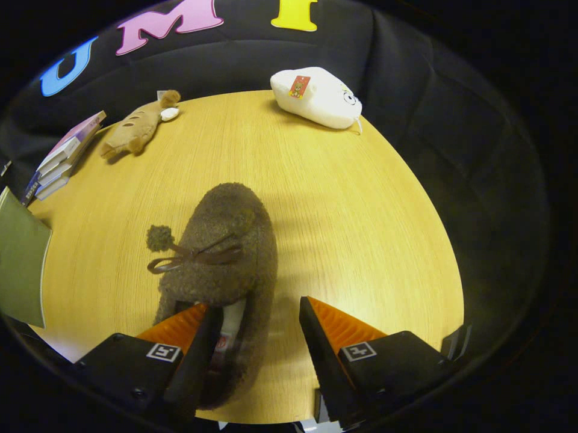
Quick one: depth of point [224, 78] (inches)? Looks like 18.7 inches.
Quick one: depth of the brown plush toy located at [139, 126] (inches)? Looks like 10.8 inches.
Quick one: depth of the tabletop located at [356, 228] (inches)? Looks like 8.3 inches.
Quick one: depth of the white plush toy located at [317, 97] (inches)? Looks like 10.6 inches.
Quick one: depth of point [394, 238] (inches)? Looks like 8.1 inches.
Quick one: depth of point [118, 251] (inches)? Looks like 7.0 inches.
